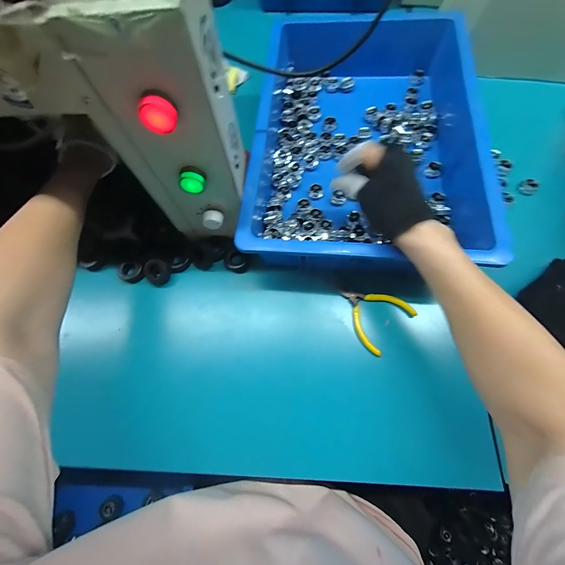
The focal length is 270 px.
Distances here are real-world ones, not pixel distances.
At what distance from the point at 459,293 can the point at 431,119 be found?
36.8 centimetres

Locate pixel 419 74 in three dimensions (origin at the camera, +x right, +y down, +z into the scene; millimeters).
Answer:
(252, -383, 490)

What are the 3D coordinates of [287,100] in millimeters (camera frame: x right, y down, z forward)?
(10, -338, 494)

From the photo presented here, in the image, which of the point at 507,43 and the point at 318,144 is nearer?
the point at 318,144

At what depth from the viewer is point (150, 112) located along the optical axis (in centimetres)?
20.9

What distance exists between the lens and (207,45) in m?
0.212

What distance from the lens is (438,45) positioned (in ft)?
1.483

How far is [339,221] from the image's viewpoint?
40.3 centimetres

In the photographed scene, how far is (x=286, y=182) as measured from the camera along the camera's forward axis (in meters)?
0.431

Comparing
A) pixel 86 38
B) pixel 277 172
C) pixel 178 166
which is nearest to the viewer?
pixel 86 38

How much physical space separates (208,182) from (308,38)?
0.384 metres

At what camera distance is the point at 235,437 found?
0.526 metres

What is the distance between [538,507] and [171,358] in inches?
19.58

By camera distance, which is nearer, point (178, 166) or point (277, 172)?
point (178, 166)

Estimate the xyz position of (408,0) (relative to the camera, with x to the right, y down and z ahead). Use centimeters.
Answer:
(27.4, -61.1, 57.7)

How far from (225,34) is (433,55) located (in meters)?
0.450

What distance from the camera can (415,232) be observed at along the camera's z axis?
258 millimetres

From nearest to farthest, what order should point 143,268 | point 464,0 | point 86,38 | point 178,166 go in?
point 86,38 < point 178,166 < point 143,268 < point 464,0

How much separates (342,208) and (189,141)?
24.3cm

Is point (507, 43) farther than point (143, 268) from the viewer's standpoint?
Yes

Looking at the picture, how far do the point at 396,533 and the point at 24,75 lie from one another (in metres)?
0.665

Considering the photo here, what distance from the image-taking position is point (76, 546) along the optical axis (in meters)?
0.177

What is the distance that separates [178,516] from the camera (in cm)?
25.0
